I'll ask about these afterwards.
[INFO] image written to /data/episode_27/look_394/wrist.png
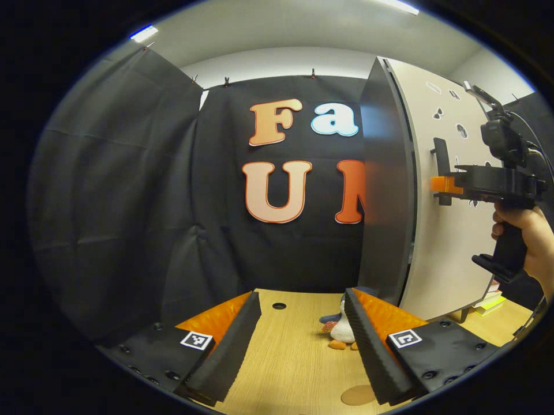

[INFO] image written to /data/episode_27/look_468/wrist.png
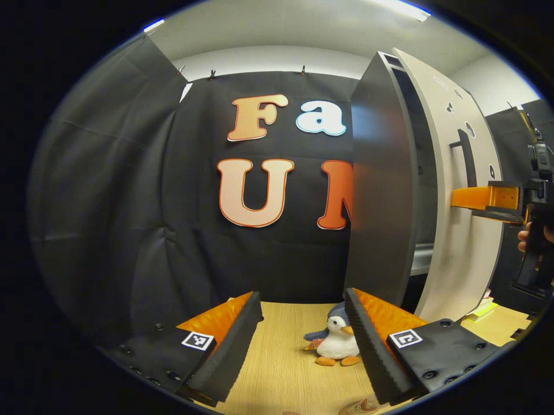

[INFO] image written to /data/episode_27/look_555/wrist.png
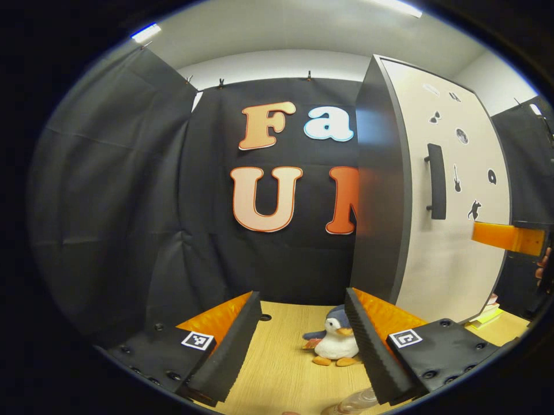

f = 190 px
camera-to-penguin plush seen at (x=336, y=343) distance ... 13 in
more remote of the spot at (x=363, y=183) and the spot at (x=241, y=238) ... the spot at (x=241, y=238)
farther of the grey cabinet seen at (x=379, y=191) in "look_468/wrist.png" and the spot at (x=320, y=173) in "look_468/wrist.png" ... the spot at (x=320, y=173) in "look_468/wrist.png"
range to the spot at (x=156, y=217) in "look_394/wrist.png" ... 26 in
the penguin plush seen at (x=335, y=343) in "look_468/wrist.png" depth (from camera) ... 12 in
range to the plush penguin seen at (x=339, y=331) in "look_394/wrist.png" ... 15 in
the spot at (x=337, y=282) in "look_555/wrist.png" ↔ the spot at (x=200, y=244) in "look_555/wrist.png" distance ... 26 in
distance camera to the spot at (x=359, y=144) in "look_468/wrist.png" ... 21 in
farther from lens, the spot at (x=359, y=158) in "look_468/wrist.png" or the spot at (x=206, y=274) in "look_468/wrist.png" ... the spot at (x=206, y=274) in "look_468/wrist.png"
